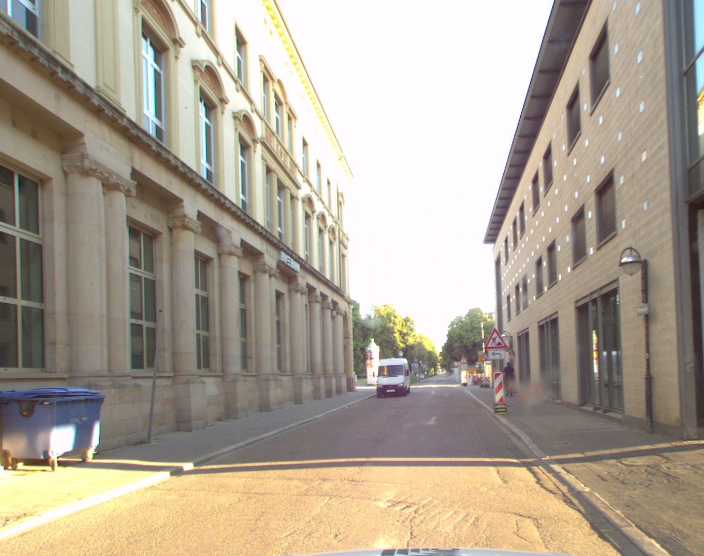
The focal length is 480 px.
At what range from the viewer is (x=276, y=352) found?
20675mm

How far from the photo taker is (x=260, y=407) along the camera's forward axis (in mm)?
19202

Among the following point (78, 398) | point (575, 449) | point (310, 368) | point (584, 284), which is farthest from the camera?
point (310, 368)

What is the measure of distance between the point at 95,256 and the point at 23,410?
3665 millimetres

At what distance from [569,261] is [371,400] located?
618 inches

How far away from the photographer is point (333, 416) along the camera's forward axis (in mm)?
18096

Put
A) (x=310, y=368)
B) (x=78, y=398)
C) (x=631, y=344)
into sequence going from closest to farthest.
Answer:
(x=78, y=398), (x=631, y=344), (x=310, y=368)

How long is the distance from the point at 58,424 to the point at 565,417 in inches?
448

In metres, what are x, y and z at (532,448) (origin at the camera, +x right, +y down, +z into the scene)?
(3.52, 3.22, 8.53)

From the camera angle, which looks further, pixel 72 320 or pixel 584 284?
pixel 584 284

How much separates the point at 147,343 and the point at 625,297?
40.8 ft

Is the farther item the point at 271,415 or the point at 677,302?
the point at 271,415

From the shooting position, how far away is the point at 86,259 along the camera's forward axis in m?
10.8

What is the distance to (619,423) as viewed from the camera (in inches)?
401

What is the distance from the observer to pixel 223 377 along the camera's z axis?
16.7 metres

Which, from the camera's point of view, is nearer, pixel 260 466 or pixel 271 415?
pixel 260 466

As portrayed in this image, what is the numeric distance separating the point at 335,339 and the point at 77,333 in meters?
23.5

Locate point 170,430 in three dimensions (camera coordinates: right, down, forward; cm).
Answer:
(-480, 407, 1307)

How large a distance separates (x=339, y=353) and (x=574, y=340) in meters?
20.6

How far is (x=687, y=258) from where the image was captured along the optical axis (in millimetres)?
7999

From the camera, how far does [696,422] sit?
7424mm

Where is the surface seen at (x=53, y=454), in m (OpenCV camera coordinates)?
(-4.89, 2.92, 8.27)

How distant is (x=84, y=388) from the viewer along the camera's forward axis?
904cm
